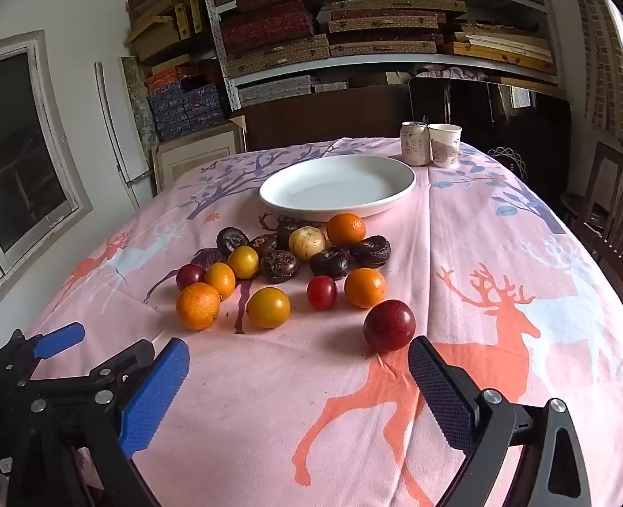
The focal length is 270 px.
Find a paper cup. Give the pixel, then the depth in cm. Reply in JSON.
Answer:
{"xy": [443, 145], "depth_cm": 46.8}

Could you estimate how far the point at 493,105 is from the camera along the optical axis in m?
0.95

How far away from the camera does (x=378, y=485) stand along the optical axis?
0.11 meters

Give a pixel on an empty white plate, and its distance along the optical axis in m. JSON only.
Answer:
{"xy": [337, 187], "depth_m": 0.472}

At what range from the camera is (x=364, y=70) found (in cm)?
120.6

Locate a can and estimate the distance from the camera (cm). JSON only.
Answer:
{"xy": [414, 142], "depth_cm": 50.1}

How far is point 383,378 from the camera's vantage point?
0.18 meters

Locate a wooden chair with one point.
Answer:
[616, 222]

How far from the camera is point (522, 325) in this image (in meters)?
0.18

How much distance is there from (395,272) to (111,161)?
1.63 metres

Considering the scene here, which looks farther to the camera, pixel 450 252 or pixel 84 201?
pixel 84 201

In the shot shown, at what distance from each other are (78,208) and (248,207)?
4.266ft

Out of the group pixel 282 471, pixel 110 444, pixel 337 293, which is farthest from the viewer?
pixel 337 293

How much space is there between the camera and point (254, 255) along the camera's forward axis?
302mm

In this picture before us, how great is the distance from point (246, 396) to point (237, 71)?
4.915ft

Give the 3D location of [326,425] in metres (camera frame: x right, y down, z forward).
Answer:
(0.011, 0.112, 0.152)

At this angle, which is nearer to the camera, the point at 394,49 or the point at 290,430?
the point at 290,430

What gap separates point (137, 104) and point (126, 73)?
23.9cm

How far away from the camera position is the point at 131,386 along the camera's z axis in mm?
64

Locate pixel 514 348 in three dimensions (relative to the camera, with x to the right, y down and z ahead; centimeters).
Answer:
(16.8, 7.5, 16.8)

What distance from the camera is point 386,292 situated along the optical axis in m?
0.25
